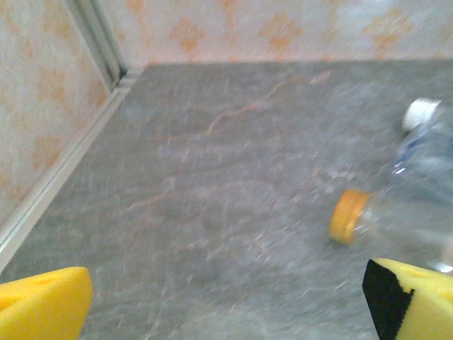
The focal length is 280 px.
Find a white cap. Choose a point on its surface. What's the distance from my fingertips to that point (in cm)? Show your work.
Where the fingertips would meet: at (226, 273), depth ≈ 9.4 cm
White cap: at (420, 111), depth ≈ 26.2 cm
Forward = object depth - fingertip depth = 26.2 - 9.4 = 16.8 cm
Right of the fingertips ≈ 18.7 cm
Down from the fingertips ≈ -9.1 cm
Distance = √(forward² + right² + down²) = √(16.8² + 18.7² + (-9.1)²) = 26.7 cm
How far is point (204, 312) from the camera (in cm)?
20.1
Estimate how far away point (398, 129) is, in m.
0.293
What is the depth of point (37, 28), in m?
0.362
